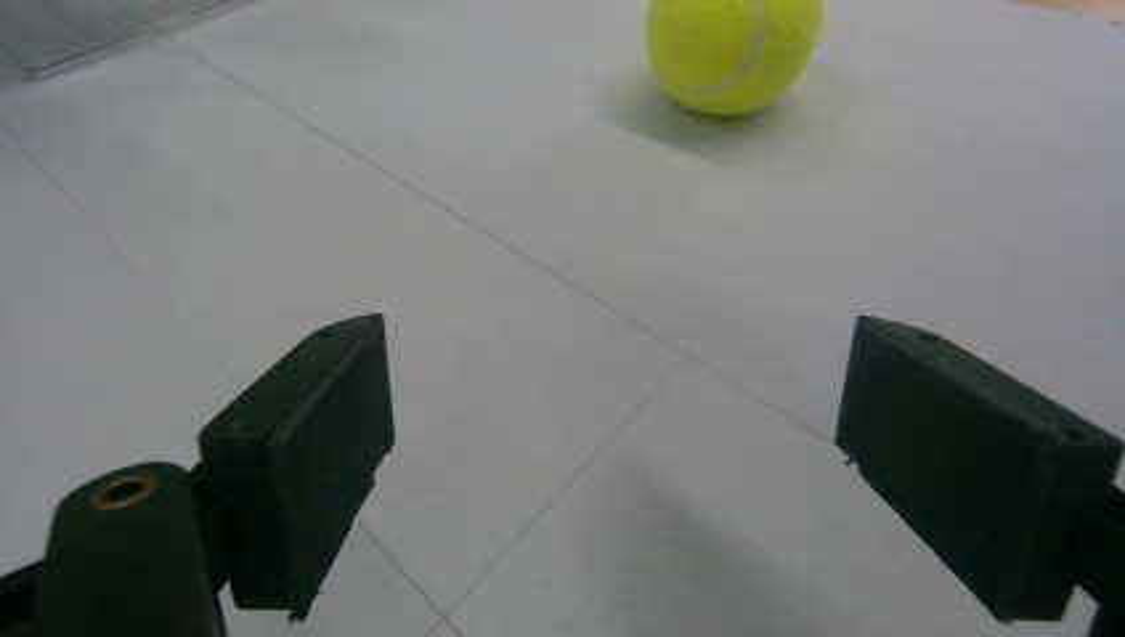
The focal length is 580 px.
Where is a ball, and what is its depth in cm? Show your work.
Pixel: (733, 49)
Opposite edges: (651, 58), (807, 58)
Size in the image = 807 - 651 = 156 px
True size ≈ 5.8 cm
Distance from the camera = focal length · true size / size in the image = 580 · 5.8 / 156 = 21.6 cm
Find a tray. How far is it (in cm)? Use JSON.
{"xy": [91, 27], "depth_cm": 33.5}
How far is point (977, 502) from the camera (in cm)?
7.1
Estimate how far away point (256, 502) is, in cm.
6.3
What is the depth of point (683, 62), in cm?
21.7
